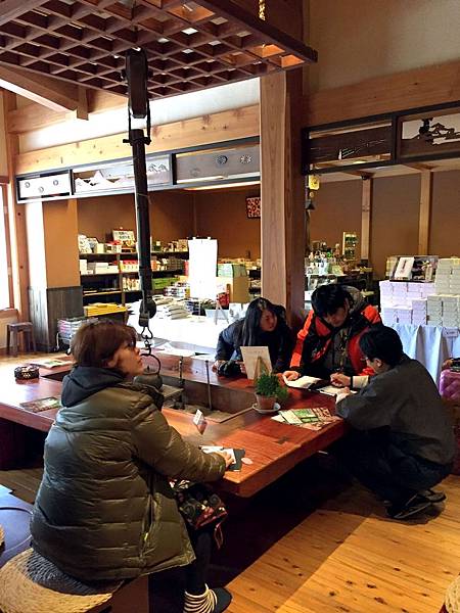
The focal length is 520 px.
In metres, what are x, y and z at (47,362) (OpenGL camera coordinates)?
(-1.36, -0.41, -3.84)

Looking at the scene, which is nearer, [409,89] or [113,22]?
[113,22]

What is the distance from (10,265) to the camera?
735 cm

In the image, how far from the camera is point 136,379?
213 cm

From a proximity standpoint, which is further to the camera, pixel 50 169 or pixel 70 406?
pixel 50 169

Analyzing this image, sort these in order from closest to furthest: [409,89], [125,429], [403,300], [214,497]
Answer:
1. [125,429]
2. [214,497]
3. [409,89]
4. [403,300]

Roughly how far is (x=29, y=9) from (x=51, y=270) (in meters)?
5.76

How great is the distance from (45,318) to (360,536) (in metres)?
5.70

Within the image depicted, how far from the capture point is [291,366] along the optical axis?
11.1 ft

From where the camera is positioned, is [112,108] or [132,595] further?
[112,108]

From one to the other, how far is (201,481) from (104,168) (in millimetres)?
4298

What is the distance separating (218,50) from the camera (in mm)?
2230

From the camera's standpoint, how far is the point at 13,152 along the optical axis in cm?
685

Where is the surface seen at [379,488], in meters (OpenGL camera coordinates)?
(0.80, -0.97, -2.75)

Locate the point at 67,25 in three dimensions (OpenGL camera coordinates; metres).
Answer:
(-0.61, 1.07, -1.96)

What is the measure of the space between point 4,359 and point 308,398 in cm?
539

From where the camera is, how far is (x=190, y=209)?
11320mm

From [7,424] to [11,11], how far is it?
8.67 feet

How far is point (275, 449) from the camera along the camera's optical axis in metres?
2.14

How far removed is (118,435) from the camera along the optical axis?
5.45ft

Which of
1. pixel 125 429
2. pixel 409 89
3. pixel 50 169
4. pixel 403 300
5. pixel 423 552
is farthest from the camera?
pixel 50 169

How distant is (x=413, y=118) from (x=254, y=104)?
134 centimetres

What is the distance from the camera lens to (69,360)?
396 centimetres
